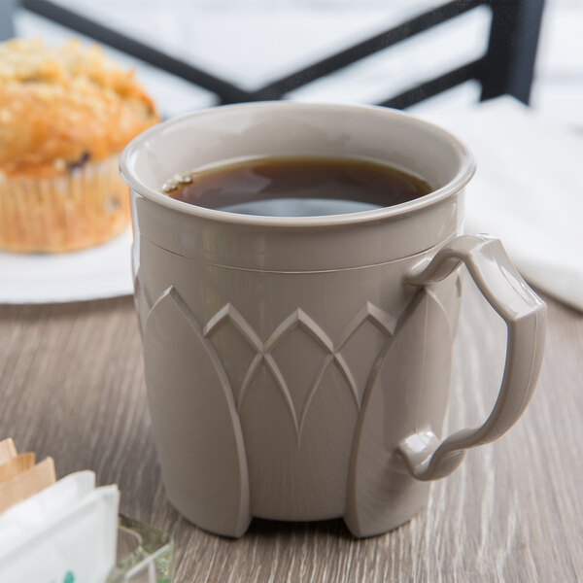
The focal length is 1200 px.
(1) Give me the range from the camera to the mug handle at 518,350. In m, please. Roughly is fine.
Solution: Somewhere near 0.27 meters.
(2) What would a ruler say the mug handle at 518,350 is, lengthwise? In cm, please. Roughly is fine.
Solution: I'd put the mug handle at 518,350 at 5 centimeters.
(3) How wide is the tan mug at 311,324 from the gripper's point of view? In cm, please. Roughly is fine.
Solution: Looks like 10 centimeters.
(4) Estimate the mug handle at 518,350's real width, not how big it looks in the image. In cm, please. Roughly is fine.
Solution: About 4 centimeters, judging by the image.
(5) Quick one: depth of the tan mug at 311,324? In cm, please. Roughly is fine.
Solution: The tan mug at 311,324 sits about 28 centimeters away.
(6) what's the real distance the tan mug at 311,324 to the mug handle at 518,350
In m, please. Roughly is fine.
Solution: About 0.05 meters, straight-line.
